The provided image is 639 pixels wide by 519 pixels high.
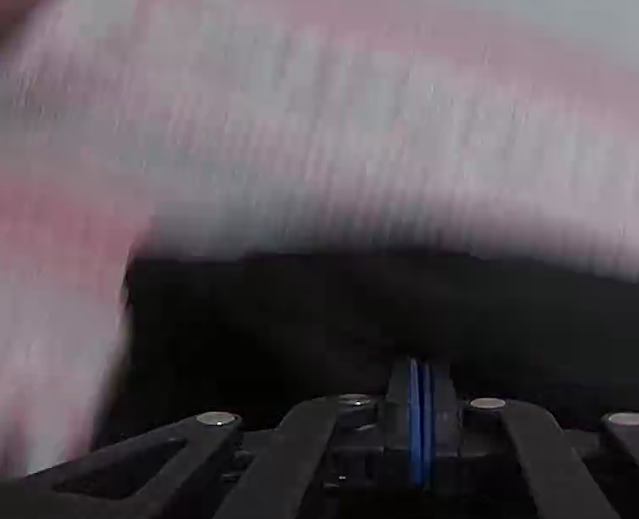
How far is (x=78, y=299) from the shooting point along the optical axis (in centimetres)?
26.7

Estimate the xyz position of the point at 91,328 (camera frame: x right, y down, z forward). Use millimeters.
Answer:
(-97, 29, 259)

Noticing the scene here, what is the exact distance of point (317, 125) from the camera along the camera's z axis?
1.214ft

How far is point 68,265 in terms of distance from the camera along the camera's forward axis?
0.909 feet

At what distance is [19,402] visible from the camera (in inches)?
9.13

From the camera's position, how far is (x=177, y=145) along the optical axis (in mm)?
338

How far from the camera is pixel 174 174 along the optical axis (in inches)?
12.74

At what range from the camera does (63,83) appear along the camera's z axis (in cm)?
35.2

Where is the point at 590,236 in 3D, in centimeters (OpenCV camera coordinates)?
(16.1, -1.3, 35.7)

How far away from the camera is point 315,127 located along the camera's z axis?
14.51 inches

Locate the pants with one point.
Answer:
(606, 324)

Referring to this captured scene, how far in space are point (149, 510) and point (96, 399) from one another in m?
0.179

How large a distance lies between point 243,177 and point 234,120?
0.152 feet

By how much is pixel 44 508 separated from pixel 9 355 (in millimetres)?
198
